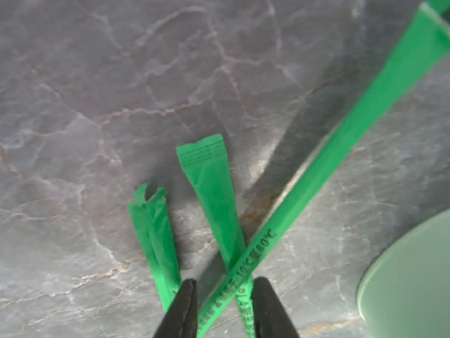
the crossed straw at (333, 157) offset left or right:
right 3.5 centimeters
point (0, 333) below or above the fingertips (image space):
below
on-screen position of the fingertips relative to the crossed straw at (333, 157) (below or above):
below
